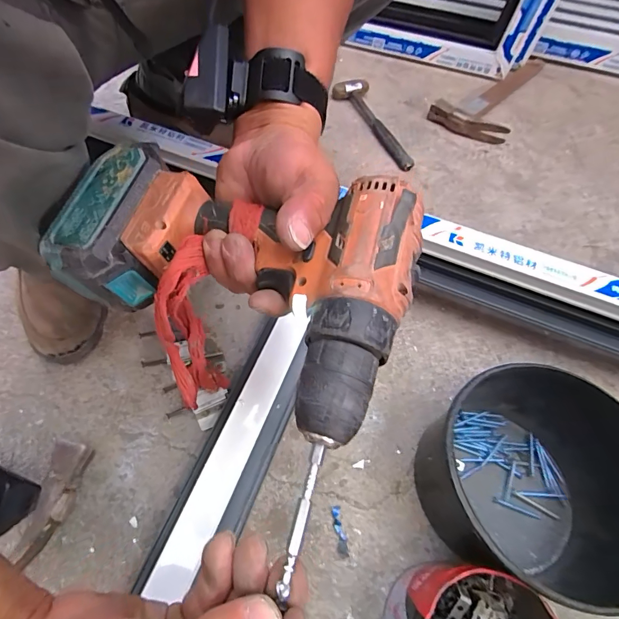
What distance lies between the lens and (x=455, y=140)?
75.3cm

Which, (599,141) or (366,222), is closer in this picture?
(366,222)

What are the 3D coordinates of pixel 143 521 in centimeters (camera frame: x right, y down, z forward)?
(-16.8, 21.2, 38.0)

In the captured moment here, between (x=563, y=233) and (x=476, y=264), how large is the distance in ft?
0.878

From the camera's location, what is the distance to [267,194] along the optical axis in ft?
0.853

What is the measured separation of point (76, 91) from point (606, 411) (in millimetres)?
480

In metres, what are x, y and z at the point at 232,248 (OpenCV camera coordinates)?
(-0.049, -0.038, 0.241)

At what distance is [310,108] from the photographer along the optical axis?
0.277m

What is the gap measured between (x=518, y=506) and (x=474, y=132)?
0.615 meters

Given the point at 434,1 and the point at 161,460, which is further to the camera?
the point at 434,1

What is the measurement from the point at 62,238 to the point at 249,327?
0.267m

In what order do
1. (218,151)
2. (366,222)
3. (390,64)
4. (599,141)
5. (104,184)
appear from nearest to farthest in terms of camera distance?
(366,222), (104,184), (218,151), (599,141), (390,64)

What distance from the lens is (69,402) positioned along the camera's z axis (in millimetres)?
423

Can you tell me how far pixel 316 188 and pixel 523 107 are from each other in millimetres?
875

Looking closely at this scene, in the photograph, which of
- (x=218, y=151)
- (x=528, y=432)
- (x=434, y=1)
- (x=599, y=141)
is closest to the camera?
(x=528, y=432)

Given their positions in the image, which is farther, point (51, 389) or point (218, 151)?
point (218, 151)

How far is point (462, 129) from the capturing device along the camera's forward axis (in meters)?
0.746

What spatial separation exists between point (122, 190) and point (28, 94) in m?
0.081

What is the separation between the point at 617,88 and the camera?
0.972 meters

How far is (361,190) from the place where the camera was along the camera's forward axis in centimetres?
23.6

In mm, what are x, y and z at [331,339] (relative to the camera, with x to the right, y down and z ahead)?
(9, 15, 200)

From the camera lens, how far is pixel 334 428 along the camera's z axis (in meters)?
0.190

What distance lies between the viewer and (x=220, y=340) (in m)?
0.485
